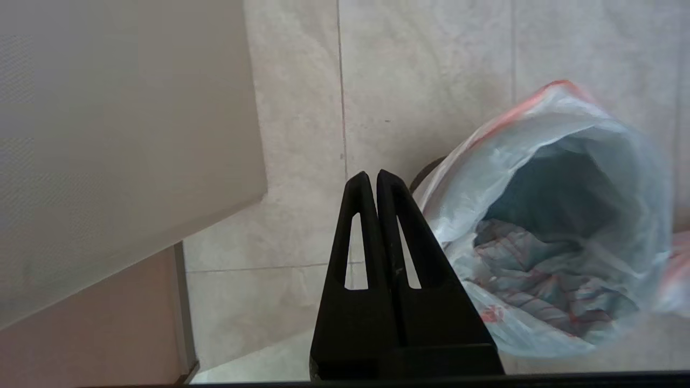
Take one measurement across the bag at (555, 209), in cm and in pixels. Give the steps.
Physical size ≈ 25.7 cm
Edges: (501, 115), (625, 330)
Apparent size = sqrt((625 - 501)^2 + (330 - 115)^2) = 248 px
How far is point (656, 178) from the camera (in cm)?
31.3
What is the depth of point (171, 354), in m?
0.585
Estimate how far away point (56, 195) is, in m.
0.189
